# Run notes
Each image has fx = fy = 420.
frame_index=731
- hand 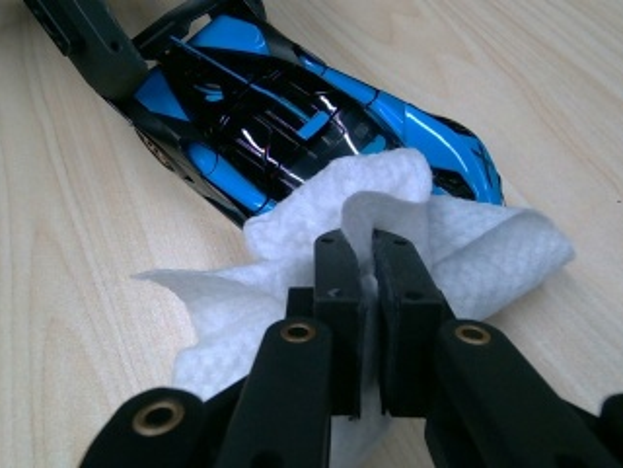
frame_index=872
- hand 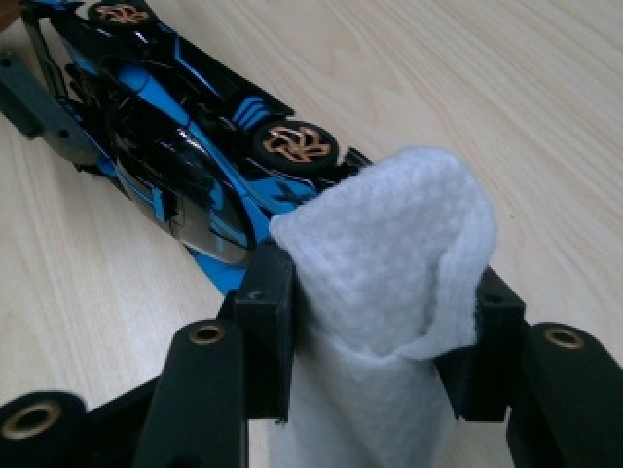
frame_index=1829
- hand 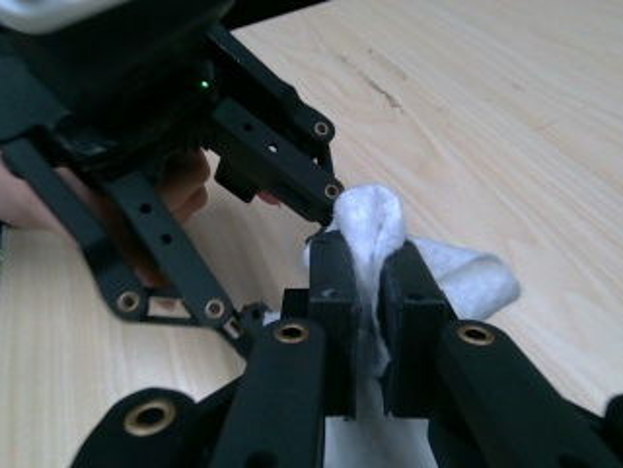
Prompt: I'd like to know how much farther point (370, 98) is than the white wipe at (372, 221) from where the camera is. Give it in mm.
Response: 214

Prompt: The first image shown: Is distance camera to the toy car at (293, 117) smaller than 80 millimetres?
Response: no

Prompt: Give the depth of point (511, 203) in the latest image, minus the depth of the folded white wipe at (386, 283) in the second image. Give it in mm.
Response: 143

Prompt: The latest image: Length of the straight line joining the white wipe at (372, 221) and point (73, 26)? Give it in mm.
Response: 72

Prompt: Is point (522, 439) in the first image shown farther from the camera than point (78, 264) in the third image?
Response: no

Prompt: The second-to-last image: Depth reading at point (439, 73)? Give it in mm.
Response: 210

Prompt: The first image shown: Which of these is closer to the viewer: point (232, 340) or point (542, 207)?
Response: point (232, 340)

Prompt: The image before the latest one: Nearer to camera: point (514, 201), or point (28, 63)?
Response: point (514, 201)

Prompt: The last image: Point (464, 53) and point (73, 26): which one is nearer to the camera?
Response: point (73, 26)

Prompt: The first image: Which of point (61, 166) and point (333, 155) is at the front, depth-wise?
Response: point (333, 155)

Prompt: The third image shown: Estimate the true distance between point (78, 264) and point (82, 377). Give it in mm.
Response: 70

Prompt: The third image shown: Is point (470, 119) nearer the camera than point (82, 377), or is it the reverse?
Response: point (82, 377)

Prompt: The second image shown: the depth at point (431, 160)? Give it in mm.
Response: 80

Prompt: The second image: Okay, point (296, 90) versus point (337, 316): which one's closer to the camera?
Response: point (337, 316)

